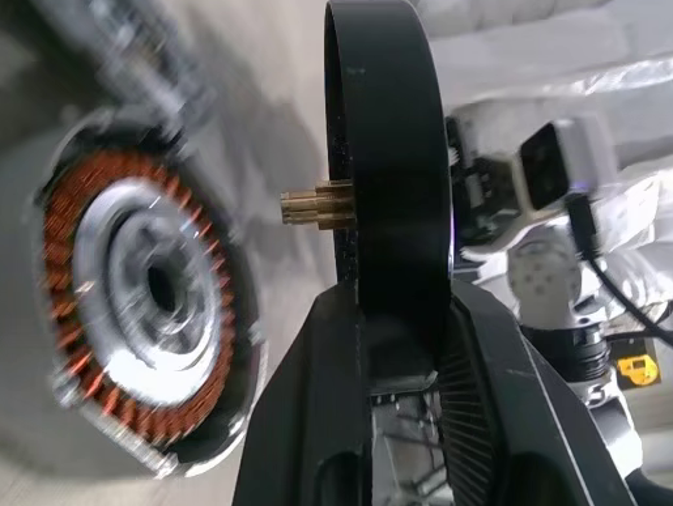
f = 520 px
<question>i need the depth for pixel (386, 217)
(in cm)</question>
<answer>Roughly 7.9 centimeters from the viewpoint.</answer>
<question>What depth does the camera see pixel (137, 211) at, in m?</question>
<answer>Close to 0.144 meters.</answer>
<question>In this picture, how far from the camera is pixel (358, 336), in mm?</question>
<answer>75 millimeters or so.</answer>
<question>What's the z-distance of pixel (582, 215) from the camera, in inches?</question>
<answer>It's roughly 10.4 inches from the lens.</answer>
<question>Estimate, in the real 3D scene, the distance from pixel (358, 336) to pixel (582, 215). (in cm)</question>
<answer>roughly 23.0 centimeters</answer>
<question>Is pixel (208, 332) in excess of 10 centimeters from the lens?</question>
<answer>yep</answer>
